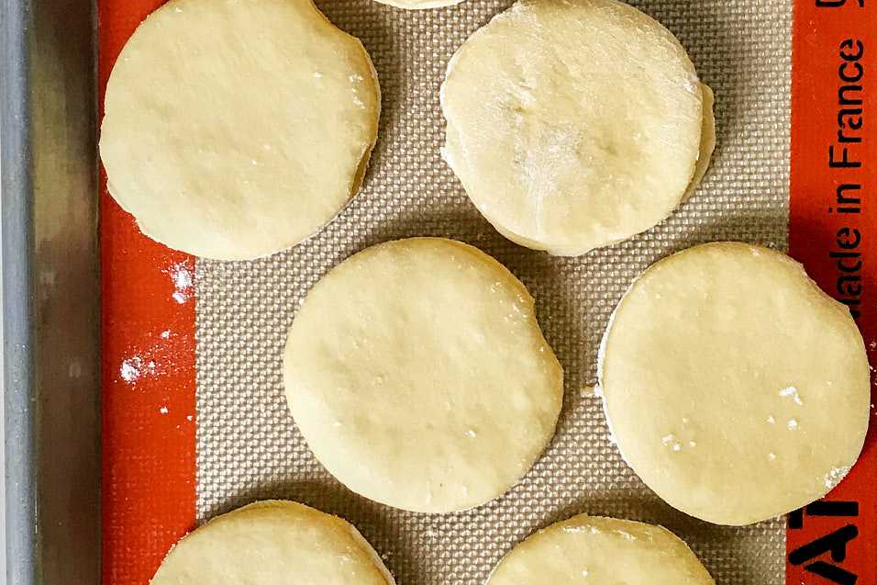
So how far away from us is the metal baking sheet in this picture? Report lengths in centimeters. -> approx. 40.0 cm
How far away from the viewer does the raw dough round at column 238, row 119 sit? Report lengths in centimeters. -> approx. 39.2 cm
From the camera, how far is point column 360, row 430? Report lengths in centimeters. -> approx. 39.1 cm
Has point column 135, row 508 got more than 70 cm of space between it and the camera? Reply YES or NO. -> NO
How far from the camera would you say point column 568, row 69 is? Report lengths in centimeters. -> approx. 38.8 cm
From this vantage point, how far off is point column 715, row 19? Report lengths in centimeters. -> approx. 40.4 cm
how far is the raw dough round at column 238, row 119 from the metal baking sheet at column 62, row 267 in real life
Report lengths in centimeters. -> approx. 6.1 cm
